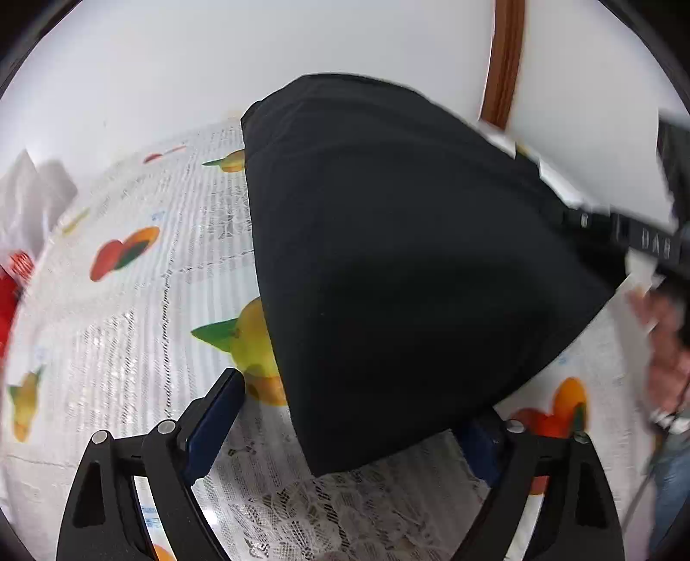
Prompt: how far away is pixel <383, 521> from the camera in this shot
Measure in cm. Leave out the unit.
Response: 7.9

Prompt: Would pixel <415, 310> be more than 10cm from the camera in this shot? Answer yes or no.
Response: No

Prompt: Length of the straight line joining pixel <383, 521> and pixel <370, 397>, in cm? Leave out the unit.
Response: 5.8

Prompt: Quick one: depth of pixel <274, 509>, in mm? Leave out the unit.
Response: 80

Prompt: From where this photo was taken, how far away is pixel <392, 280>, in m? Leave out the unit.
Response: 0.088

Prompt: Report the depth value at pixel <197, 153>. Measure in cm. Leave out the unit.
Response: 28.0

